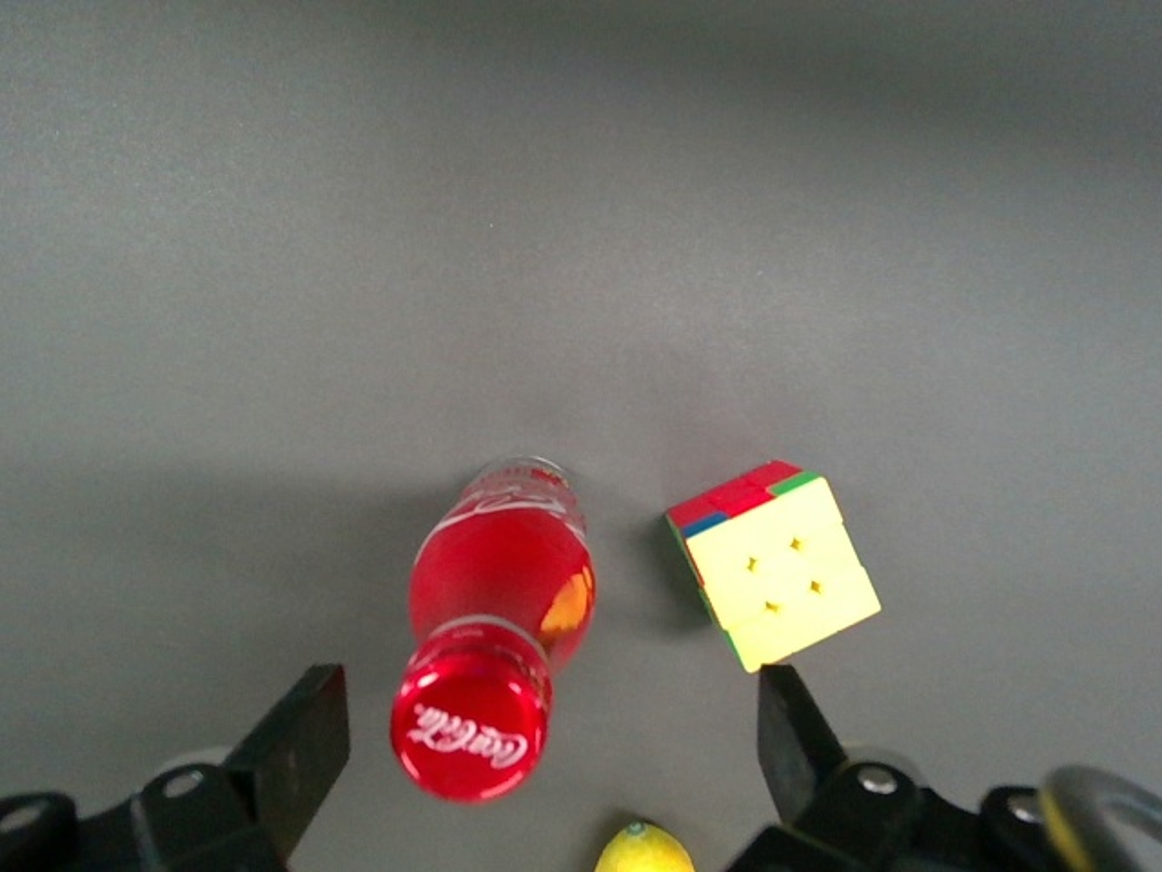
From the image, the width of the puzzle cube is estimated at 2 inches.
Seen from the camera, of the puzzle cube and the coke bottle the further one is the puzzle cube.
